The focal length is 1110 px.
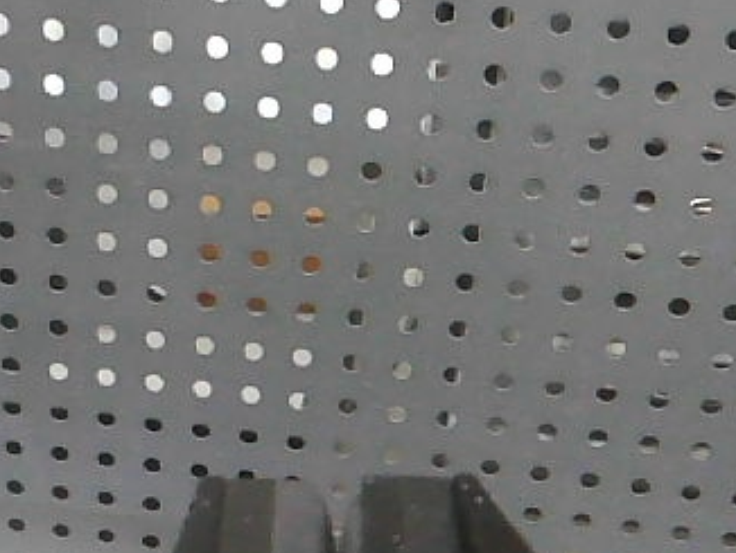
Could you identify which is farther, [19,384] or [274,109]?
[19,384]

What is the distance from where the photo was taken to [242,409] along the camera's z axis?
0.364 metres

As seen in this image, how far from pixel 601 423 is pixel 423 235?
8.4cm

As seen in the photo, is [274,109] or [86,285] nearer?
[274,109]

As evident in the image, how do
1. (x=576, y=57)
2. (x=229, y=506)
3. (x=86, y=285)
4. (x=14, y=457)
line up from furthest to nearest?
(x=14, y=457) > (x=86, y=285) > (x=576, y=57) > (x=229, y=506)

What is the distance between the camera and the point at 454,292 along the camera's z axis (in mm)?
341

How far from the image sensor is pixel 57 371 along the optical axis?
0.366 metres

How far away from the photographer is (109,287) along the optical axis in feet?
1.167

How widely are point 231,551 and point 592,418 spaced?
0.272m

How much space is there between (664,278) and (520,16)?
0.089m

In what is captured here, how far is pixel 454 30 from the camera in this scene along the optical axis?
0.309 meters

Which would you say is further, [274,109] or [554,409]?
[554,409]

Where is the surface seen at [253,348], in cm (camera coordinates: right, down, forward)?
(-3.6, 2.3, 35.6)

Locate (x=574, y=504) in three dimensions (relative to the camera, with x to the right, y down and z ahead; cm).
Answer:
(6.7, 7.4, 36.7)

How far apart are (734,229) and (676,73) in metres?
0.050

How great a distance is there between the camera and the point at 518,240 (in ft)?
1.101

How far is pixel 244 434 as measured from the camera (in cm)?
37.4

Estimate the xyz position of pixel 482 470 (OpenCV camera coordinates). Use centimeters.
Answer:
(3.7, 6.4, 36.8)

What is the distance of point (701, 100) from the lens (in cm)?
31.2

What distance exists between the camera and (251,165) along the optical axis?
1.085 feet

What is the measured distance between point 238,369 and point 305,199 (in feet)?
0.206

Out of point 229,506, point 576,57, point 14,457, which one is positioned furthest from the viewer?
point 14,457

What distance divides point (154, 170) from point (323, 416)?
0.316ft
